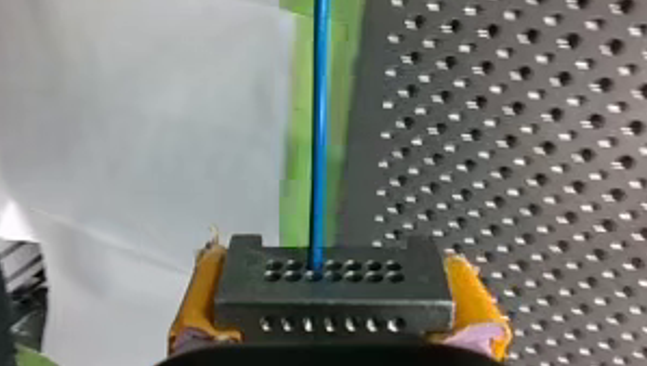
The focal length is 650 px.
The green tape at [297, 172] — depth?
0.436 m.
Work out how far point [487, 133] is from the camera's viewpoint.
0.368 m.
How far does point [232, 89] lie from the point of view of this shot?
0.429 m.
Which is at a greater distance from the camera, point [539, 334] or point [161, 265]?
Point [161, 265].
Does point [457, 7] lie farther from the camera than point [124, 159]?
No.
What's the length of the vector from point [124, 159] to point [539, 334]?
0.329 m.
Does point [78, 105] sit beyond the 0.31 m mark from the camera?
Yes.
